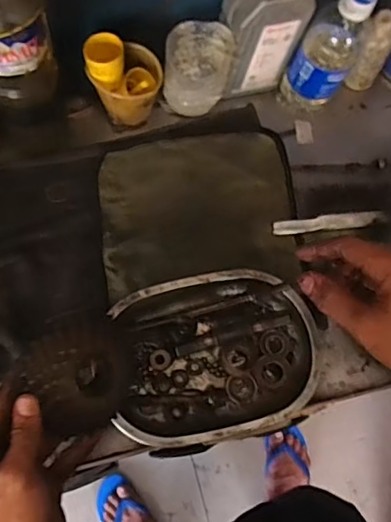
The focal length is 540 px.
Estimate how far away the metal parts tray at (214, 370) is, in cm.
54.1
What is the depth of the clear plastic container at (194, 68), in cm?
61.3
